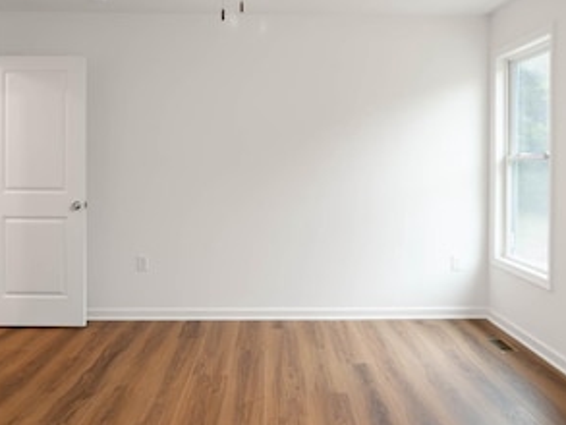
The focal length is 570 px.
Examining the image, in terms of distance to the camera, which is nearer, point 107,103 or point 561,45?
point 561,45

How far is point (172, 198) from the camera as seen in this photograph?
15.4ft

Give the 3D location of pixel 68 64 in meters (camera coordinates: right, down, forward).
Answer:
(-1.65, -1.14, 4.30)

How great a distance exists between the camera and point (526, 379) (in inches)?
138

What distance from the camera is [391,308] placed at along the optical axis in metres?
4.83

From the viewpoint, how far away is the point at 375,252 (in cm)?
479

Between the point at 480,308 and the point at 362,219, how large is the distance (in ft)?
4.03

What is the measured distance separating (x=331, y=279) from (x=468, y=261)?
115 centimetres

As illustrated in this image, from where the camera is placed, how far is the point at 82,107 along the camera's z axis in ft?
14.2

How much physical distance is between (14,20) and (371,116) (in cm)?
302

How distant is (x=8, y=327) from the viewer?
4.45 meters

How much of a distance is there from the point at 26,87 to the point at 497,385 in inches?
152

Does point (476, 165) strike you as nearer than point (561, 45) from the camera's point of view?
No

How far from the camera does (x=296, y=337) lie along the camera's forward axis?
4314 mm

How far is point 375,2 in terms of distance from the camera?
4.25 metres

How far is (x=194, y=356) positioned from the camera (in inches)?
151

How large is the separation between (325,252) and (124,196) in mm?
1715

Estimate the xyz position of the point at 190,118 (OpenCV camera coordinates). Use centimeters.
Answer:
(-76, -78, 464)

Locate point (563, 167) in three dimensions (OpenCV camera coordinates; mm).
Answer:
(1736, -290, 3600)

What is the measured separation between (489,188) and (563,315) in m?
1.40

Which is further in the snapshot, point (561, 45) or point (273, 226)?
point (273, 226)
